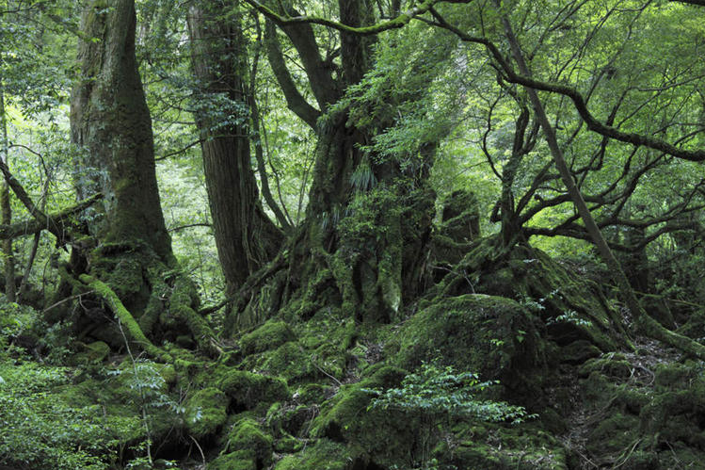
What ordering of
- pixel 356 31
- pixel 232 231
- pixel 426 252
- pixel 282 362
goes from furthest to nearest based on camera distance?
pixel 232 231 → pixel 426 252 → pixel 282 362 → pixel 356 31

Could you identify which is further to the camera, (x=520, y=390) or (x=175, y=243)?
(x=175, y=243)

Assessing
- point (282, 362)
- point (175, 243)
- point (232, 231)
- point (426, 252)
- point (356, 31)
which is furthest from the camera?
point (175, 243)

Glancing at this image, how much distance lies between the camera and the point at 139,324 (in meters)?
7.48

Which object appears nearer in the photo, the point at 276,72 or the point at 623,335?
the point at 623,335

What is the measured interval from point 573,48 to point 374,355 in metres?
4.70

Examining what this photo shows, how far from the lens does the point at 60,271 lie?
771cm

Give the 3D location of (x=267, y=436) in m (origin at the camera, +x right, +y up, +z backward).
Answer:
(-0.78, -1.86, -5.01)

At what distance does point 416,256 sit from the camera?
851 centimetres

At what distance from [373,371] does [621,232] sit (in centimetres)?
680

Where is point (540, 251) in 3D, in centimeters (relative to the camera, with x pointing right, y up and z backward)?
(279, -25, -815)

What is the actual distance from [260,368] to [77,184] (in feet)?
13.3

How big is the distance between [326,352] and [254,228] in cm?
447

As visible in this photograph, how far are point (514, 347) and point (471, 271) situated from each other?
2.15 metres

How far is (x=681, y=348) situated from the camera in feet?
17.9

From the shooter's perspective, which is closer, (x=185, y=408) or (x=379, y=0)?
(x=185, y=408)

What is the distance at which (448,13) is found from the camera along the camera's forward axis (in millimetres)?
5953

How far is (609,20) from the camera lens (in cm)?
717

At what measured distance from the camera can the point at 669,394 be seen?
16.3 feet

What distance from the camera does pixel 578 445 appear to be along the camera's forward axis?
207 inches

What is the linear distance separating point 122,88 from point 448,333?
6.48 m

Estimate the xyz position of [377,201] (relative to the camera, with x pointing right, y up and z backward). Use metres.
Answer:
(0.38, 0.52, -8.31)

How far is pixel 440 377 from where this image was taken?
3887 mm
